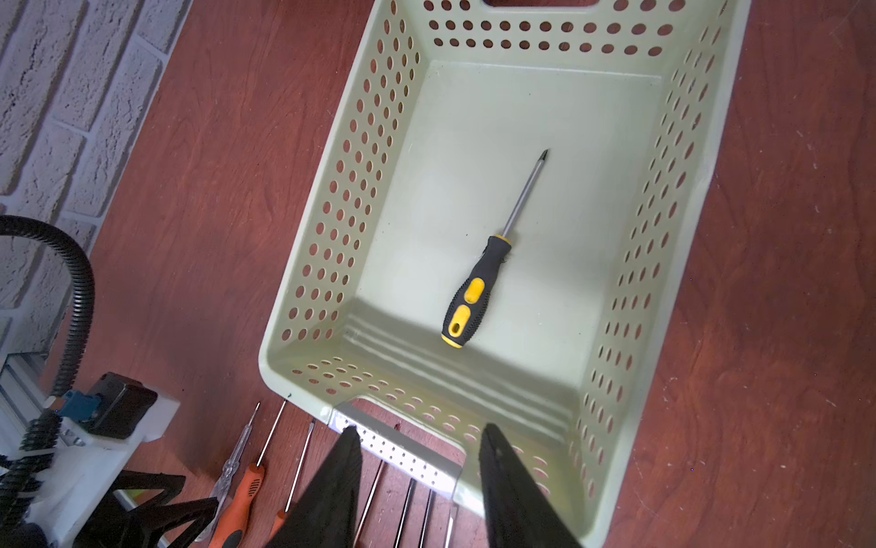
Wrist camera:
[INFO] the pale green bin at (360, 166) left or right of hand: left
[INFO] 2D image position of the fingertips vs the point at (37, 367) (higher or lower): lower
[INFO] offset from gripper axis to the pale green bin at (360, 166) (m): 0.055 to the left / 0.049 up
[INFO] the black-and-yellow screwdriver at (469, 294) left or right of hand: right
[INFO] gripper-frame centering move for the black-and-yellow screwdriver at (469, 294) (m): 0.029 to the right / 0.027 down
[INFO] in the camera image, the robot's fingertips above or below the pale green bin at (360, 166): below
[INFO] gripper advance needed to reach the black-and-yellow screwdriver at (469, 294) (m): 0.132
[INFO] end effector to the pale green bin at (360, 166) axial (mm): 187
